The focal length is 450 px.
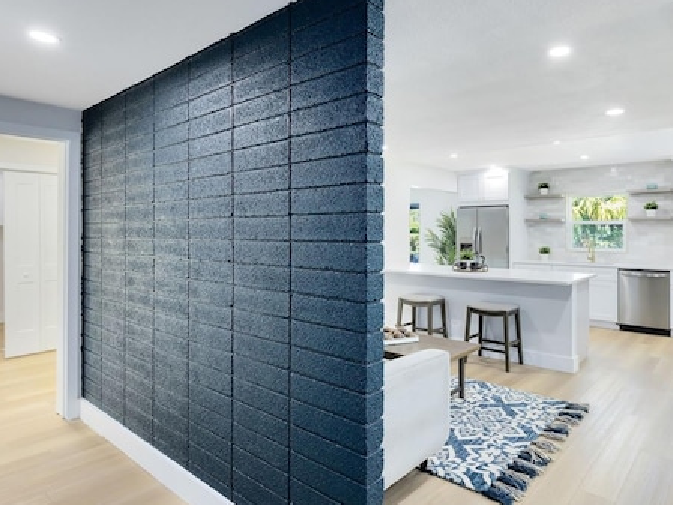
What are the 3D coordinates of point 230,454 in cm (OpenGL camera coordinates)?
(-48, -94, -223)

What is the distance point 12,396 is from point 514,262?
20.6 feet

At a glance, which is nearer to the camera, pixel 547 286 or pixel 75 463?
pixel 75 463

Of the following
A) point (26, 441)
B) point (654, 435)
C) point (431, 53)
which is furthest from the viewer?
point (26, 441)

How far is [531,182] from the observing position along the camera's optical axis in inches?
282

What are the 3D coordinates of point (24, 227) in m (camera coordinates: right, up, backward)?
(-3.47, 0.30, -5.53)

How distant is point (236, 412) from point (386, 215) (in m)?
4.44

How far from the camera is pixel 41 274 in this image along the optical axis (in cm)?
566

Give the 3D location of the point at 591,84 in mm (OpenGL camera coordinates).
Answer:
(1581, 1040, -2536)

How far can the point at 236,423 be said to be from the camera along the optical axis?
7.16ft

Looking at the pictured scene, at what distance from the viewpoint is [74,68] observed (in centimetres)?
264

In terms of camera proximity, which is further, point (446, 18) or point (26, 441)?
point (26, 441)

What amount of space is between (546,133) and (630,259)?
359 cm

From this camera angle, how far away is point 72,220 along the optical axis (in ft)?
11.9

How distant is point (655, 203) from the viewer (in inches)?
228

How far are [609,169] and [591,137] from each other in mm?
2854

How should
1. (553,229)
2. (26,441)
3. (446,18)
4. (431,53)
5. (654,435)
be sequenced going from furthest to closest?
(553,229) > (26,441) > (654,435) > (431,53) > (446,18)

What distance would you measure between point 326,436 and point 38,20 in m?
2.12

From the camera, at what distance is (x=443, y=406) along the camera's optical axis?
8.57ft

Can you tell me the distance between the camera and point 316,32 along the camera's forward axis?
1698 mm

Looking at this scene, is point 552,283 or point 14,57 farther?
point 552,283

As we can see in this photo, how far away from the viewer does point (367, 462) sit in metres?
1.58

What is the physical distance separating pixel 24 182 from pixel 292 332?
5.05m
